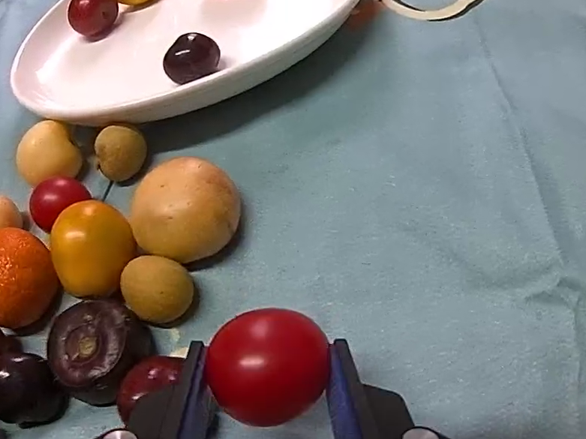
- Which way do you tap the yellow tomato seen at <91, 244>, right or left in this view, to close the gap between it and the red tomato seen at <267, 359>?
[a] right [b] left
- a
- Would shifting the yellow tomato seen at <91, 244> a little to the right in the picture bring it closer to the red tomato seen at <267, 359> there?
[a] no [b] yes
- b
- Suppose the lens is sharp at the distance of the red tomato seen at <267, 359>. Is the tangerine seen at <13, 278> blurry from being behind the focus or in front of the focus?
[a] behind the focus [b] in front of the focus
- a
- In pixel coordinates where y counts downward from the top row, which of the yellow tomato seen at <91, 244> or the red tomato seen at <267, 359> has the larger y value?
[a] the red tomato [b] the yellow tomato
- a
